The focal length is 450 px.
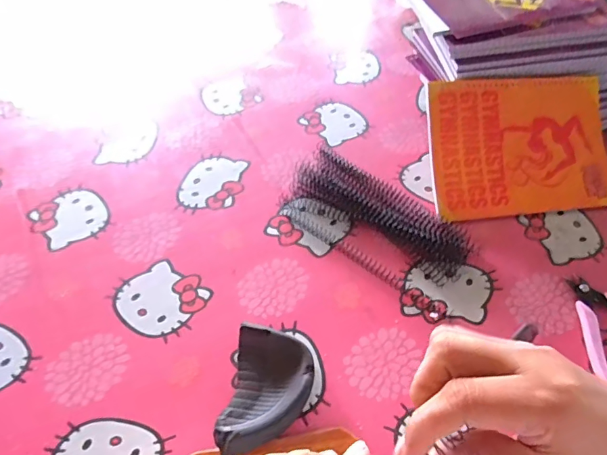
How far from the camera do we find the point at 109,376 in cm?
40.2

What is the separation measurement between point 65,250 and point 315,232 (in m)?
0.256

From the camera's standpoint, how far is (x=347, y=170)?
1.665 feet

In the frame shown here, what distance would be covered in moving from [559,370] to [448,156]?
33.3 centimetres

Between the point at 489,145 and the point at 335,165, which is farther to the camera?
the point at 335,165

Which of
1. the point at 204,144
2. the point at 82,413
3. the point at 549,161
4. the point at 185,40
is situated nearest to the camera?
the point at 82,413

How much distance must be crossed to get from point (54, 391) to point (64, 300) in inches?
3.60

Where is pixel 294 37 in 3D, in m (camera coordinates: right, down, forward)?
(-0.007, -0.289, 0.720)

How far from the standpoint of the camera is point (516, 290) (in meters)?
0.400

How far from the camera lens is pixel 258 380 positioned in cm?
36.6

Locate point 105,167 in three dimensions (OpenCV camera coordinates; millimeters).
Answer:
(-226, -67, 572)

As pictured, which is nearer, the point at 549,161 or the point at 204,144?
the point at 549,161

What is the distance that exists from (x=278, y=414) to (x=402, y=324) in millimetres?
133

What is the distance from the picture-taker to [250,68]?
67.5cm

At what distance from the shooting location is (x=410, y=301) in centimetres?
40.3

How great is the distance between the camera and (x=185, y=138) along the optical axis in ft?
1.934

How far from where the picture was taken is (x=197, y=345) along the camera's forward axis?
409mm

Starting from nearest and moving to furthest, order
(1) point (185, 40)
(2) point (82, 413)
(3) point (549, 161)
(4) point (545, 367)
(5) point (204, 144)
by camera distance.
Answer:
(4) point (545, 367)
(2) point (82, 413)
(3) point (549, 161)
(5) point (204, 144)
(1) point (185, 40)

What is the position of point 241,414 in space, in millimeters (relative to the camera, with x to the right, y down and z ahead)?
(-47, 146, 346)

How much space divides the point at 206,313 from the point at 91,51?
0.543 meters

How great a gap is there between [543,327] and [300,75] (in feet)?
1.540

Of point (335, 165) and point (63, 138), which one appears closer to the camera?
point (335, 165)

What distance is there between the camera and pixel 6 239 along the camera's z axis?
515mm
